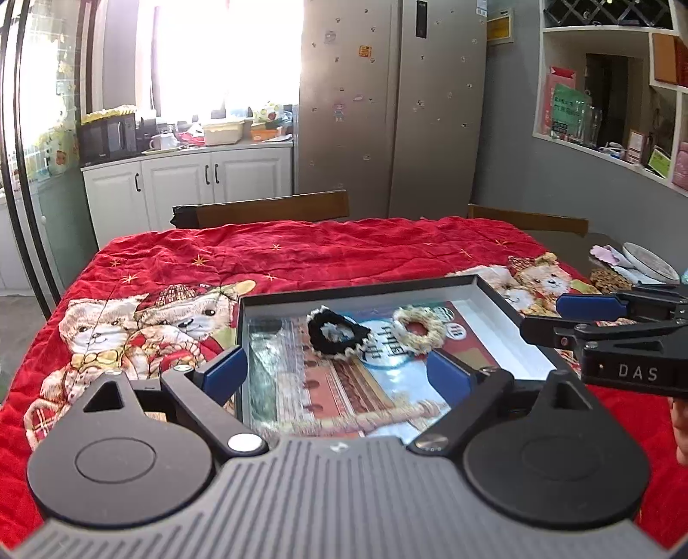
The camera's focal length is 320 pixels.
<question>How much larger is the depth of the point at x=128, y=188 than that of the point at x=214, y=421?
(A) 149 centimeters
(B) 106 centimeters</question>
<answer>A</answer>
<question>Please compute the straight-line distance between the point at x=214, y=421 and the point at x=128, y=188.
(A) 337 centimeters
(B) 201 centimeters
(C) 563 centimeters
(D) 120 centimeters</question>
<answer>B</answer>
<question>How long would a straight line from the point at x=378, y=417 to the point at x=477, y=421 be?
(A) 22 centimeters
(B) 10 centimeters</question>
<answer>A</answer>
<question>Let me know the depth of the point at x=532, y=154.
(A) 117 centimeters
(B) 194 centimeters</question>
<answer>A</answer>
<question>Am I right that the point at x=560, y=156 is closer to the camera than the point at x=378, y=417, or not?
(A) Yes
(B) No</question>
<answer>B</answer>
